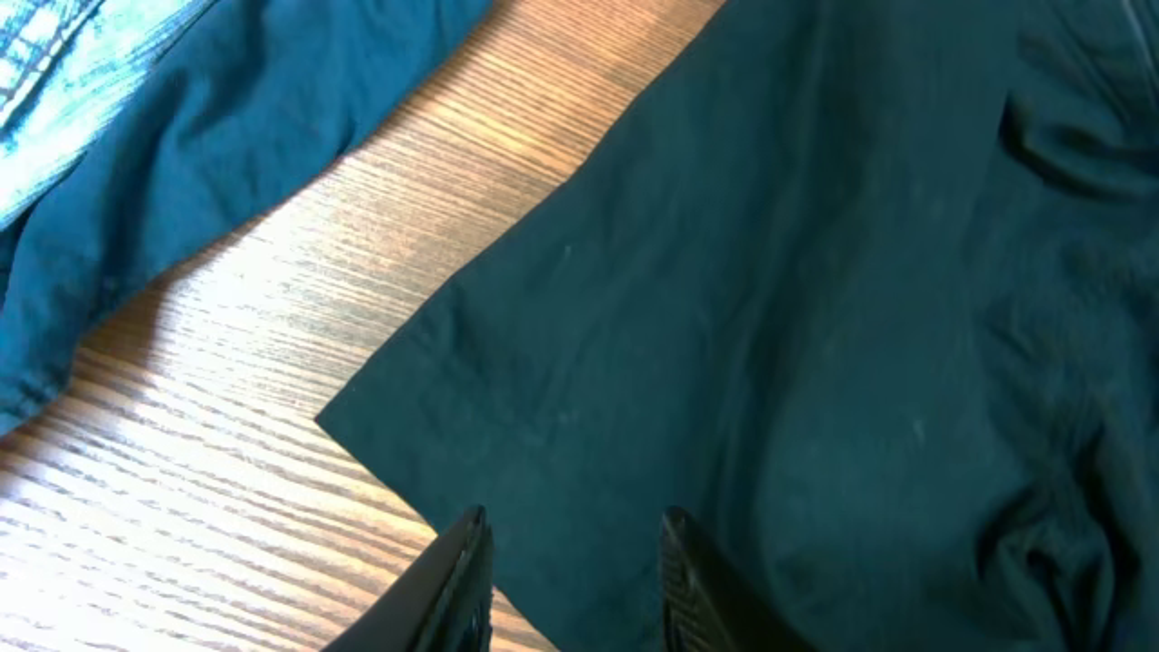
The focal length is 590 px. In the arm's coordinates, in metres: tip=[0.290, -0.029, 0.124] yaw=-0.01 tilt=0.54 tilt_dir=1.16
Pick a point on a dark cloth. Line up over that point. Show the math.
Dark cloth: pixel (287, 73)
Spot straight below the gripper: (497, 426)
Error right in the image ~ -0.075 m
Error up in the image ~ 0.124 m
Image right, in the arm's axes = (cos(yaw), sin(yaw)) = (cos(-0.01), sin(-0.01)) = (1.000, -0.010)
Image up, in the arm's axes = (-sin(yaw), cos(yaw)) = (0.010, 1.000)
Move = error right * image right + error up * image up = -0.075 * (1.000, -0.010) + 0.124 * (0.010, 1.000) = (-0.074, 0.125) m
New position = tip + move = (0.290, -0.029) + (-0.074, 0.125) = (0.216, 0.096) m
Length of the move = sqrt((-0.074)**2 + 0.125**2) = 0.145 m
Lined up already (within 0.02 m)? 0.145 >= 0.02, so no
